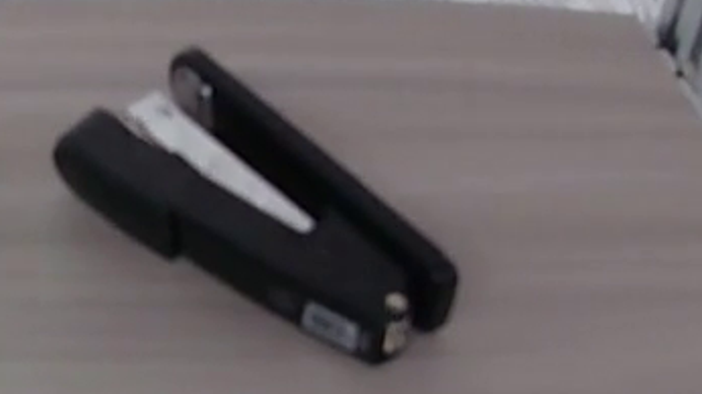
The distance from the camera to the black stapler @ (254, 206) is 283 mm.
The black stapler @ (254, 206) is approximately 56 mm in width.
